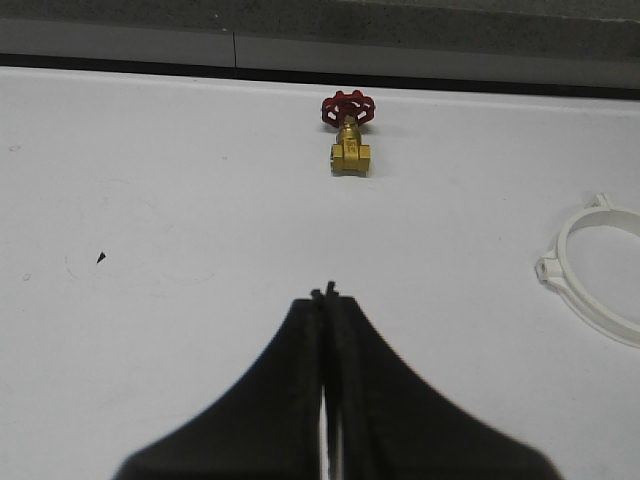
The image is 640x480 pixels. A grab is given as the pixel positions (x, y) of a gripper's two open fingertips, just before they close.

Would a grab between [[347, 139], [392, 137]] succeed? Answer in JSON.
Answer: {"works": false, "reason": "finger_hits_object"}

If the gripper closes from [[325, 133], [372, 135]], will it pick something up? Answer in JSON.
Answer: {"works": true}

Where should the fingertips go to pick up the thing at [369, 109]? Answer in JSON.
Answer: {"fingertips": [[325, 134], [370, 133]]}

